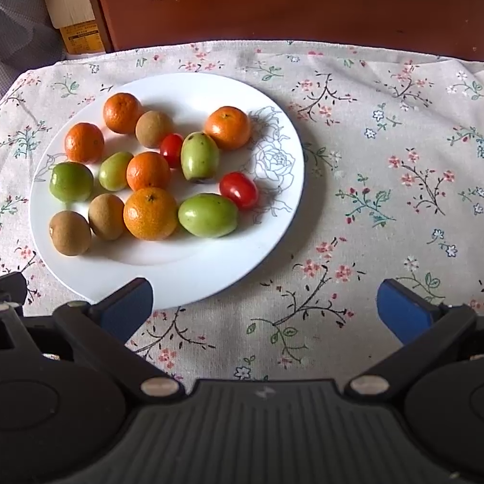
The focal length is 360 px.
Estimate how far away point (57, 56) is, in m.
0.479
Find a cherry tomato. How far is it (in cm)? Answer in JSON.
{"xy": [235, 186], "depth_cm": 22.3}
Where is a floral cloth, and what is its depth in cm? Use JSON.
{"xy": [483, 186], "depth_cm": 25.2}
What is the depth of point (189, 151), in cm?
23.3
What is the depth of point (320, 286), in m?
0.212
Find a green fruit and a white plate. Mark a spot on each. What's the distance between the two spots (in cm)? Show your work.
Green fruit: pixel (203, 214), depth: about 20.7 cm
White plate: pixel (185, 268), depth: about 20.9 cm
Difference in the image plane: about 3.5 cm
Depth difference = 20.9 - 20.7 = 0.2 cm
Distance = sqrt(difference in the image plane^2 + depth difference^2) = sqrt(3.5^2 + 0.2^2) = 3.5 cm
